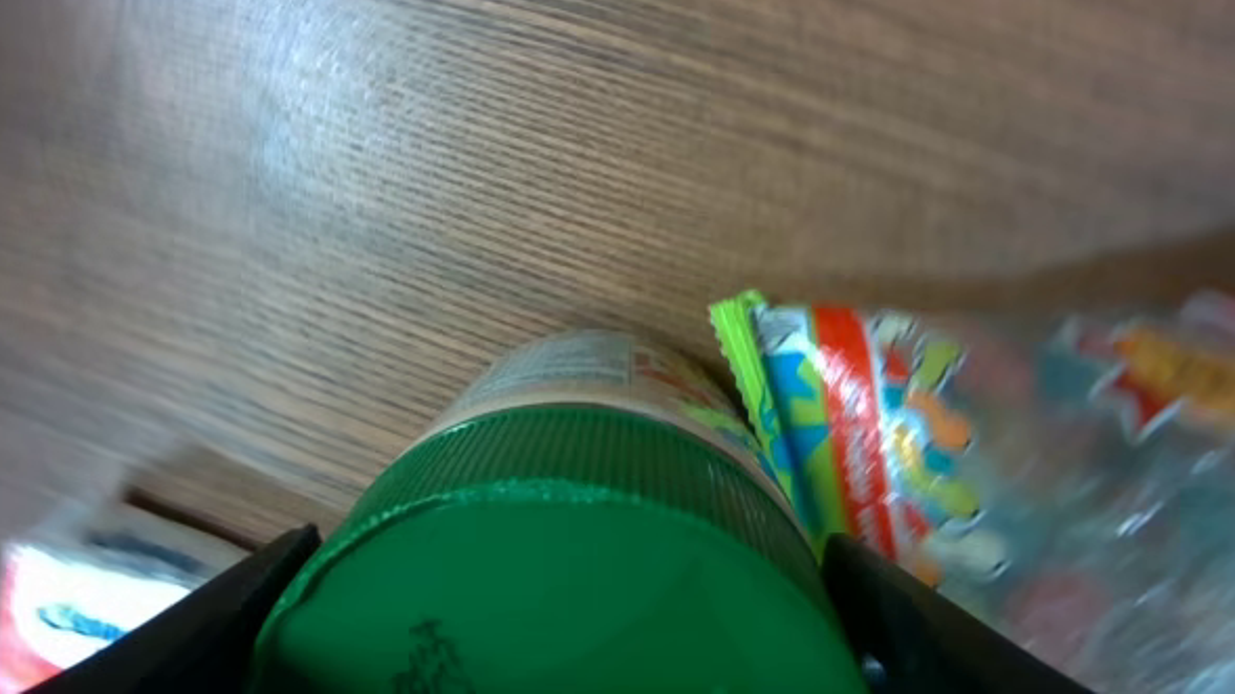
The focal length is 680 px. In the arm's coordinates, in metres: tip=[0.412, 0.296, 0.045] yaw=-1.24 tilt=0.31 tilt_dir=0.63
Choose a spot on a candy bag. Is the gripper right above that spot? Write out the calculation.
Candy bag: pixel (1017, 445)
Where the gripper would land: (594, 441)
Error right in the picture ≈ 0.072 m
Error up in the picture ≈ 0.011 m
Picture right, in the arm's axes = (cos(yaw), sin(yaw)) = (cos(-1.24), sin(-1.24)) = (0.325, -0.946)
Picture up, in the arm's axes = (-sin(yaw), cos(yaw)) = (0.946, 0.325)
Move = error right * picture right + error up * picture up = 0.072 * (0.325, -0.946) + 0.011 * (0.946, 0.325) = (0.034, -0.065) m
Target = tip + move = (0.412, 0.296) + (0.034, -0.065) = (0.446, 0.231) m
Length of the move = sqrt(0.034^2 + (-0.065)^2) = 0.073 m
Lined up (within 0.02 m)? 0.073 >= 0.02, so no
